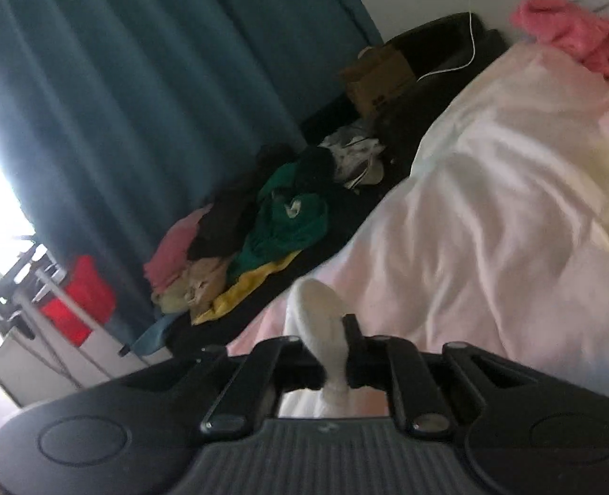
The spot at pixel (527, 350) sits 23.0 cm from the camera.
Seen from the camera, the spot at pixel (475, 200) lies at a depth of 38.0 cm.
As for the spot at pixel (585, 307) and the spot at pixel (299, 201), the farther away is the spot at pixel (299, 201).
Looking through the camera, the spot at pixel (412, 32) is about 129.8 cm away.
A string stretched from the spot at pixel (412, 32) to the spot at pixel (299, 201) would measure 98.7 cm.
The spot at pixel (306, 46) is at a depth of 140.3 cm.
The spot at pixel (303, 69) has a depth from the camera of 142.6 cm.
